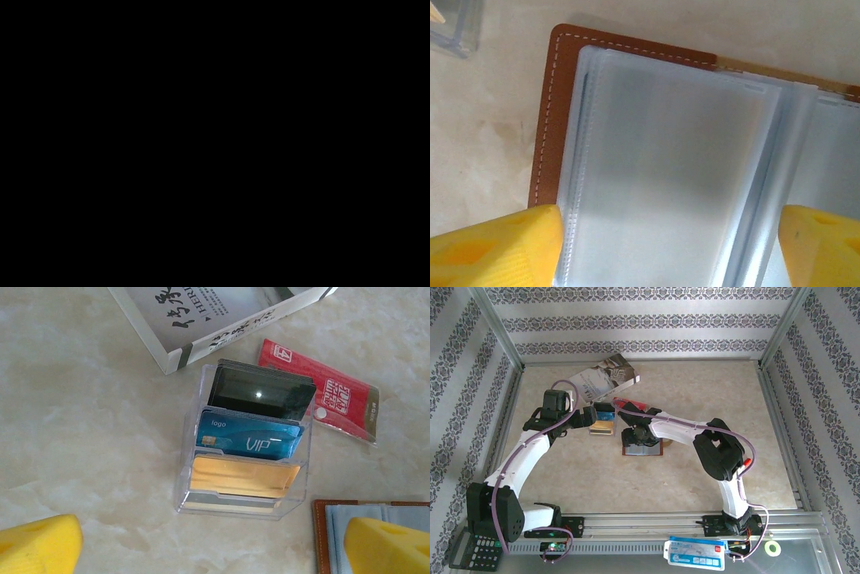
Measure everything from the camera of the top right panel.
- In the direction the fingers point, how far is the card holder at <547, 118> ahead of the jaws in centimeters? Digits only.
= 2.8
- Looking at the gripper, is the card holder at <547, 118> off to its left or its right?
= left
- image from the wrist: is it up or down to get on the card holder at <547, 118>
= up
